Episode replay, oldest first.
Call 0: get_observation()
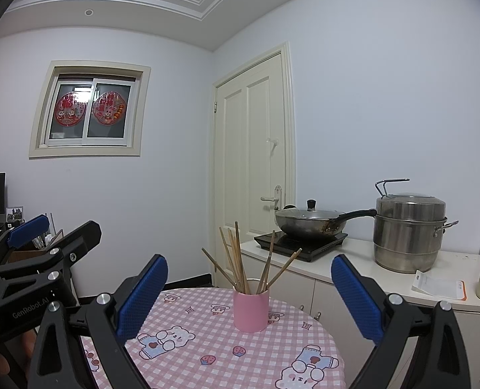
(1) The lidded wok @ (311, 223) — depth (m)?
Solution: 0.72 meters
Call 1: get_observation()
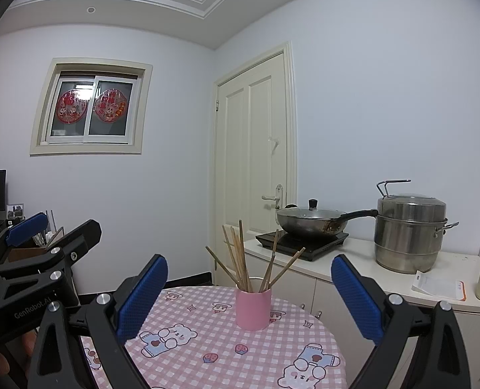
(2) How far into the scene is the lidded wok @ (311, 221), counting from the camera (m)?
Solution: 0.72 meters
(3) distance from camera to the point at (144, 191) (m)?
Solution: 1.62 meters
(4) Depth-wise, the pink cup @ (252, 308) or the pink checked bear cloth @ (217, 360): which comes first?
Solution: The pink checked bear cloth
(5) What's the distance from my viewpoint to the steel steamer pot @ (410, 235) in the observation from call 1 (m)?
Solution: 0.45 meters
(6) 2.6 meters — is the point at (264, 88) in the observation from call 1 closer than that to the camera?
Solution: Yes
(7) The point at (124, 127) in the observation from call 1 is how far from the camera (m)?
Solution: 1.54 meters
